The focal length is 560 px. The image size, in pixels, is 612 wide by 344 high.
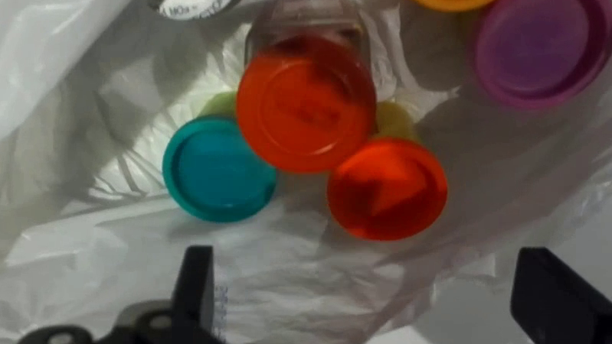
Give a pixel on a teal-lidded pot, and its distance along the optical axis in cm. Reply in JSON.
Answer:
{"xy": [219, 171], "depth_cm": 24.7}

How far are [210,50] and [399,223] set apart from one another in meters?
0.121

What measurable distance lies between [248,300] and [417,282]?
7.6 cm

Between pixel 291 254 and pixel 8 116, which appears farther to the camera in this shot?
pixel 291 254

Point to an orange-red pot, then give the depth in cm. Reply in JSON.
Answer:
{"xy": [387, 191], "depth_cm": 24.8}

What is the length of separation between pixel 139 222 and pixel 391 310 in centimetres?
12.6

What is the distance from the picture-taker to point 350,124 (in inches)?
6.96

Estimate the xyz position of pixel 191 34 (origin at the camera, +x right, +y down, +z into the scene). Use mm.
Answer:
(-55, -65, 265)

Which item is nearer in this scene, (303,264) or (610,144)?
(610,144)

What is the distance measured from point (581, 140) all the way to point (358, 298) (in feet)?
0.365

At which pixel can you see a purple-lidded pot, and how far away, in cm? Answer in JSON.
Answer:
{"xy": [544, 40], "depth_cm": 22.3}

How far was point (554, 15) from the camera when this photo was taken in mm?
219

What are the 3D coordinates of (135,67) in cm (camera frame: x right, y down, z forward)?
(-8.3, -5.1, 27.0)

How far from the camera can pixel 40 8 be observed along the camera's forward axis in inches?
6.34

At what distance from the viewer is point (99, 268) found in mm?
256

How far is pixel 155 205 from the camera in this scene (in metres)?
0.274

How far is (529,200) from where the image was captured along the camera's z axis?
216 millimetres

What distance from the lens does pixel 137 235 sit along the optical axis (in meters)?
0.265

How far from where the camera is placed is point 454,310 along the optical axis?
349 mm

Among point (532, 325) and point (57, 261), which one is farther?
point (57, 261)
